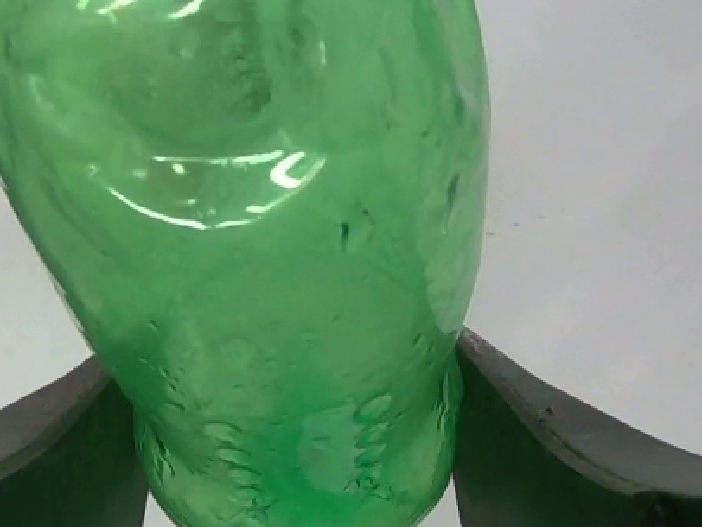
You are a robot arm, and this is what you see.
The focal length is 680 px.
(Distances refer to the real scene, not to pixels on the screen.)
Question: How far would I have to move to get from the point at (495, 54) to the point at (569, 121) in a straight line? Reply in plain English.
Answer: They're about 2.7 inches apart.

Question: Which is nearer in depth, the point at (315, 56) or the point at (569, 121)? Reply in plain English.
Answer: That's the point at (315, 56).

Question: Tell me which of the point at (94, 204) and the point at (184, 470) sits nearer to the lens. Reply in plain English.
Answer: The point at (94, 204), by the look of it.

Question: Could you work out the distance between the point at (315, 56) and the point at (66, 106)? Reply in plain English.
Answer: About 1.0 inches.

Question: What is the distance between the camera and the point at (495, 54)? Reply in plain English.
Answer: It's about 17.4 inches away.

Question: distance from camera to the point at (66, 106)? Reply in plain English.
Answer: I'd estimate 2.5 inches.

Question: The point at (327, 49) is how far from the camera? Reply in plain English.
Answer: 2.6 inches.

